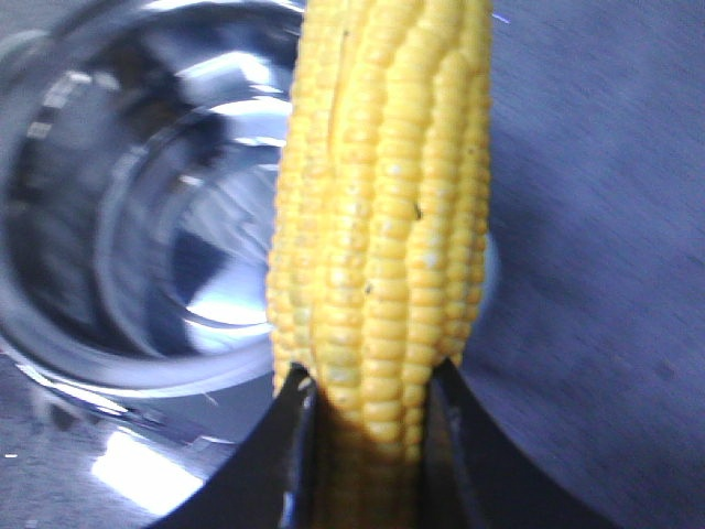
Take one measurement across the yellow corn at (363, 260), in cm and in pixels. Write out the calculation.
True span ≈ 4.5 cm
Edges: (270, 254), (484, 270)
Span in the image = √((484 − 270)² + (270 − 254)²) = 215 px
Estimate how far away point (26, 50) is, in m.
0.292
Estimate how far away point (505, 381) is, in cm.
31.8
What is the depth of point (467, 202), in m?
0.102
